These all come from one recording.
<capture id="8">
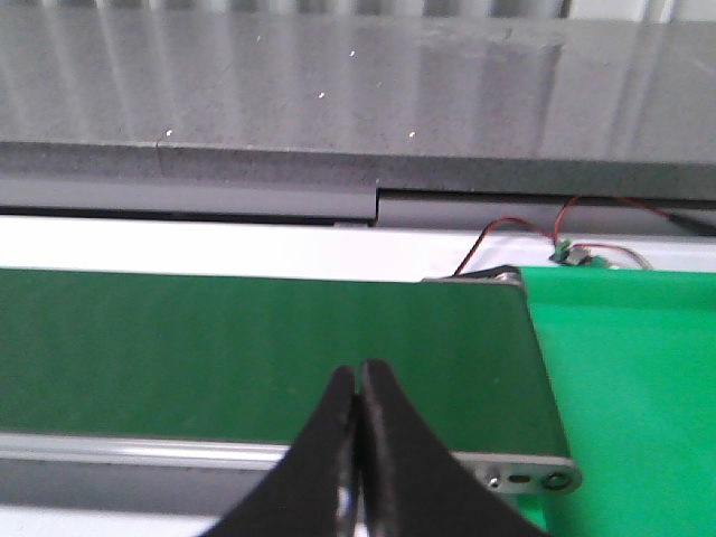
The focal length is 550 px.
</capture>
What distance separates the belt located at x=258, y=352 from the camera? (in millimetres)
363 millimeters
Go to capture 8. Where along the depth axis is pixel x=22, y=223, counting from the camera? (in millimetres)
616 millimeters
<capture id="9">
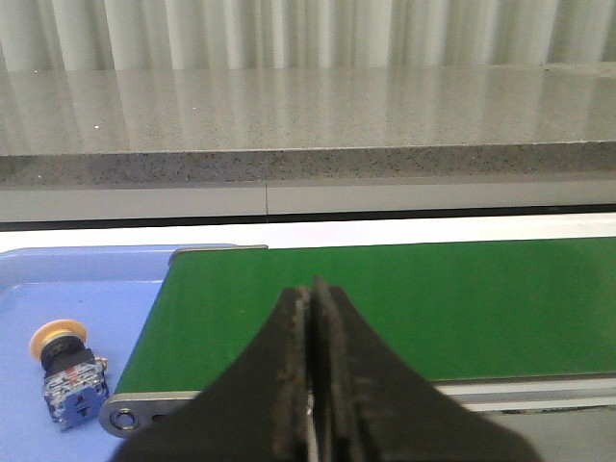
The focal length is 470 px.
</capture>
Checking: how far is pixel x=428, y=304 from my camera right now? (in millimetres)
319 millimeters
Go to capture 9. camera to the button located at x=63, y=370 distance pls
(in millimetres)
323 millimeters
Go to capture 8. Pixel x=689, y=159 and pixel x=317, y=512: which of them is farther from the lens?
pixel x=689, y=159
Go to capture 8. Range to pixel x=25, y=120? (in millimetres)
614 millimeters
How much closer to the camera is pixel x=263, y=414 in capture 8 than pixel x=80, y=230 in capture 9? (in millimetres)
259 millimeters
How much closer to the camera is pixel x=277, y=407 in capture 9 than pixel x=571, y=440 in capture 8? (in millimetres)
321 millimeters
